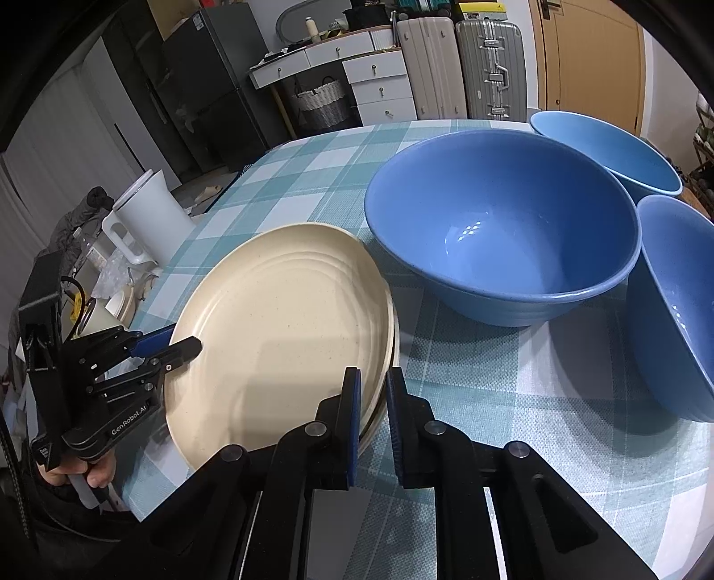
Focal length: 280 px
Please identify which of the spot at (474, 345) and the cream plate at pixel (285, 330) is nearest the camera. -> The spot at (474, 345).
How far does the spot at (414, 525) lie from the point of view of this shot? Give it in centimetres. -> ~11.8 cm.
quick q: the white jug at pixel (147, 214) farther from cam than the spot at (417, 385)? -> Yes.
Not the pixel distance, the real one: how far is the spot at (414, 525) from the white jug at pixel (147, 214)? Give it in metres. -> ~0.702 m.
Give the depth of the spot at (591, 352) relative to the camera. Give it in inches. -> ~5.6 in.
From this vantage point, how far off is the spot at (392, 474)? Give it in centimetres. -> ~14.1 cm.
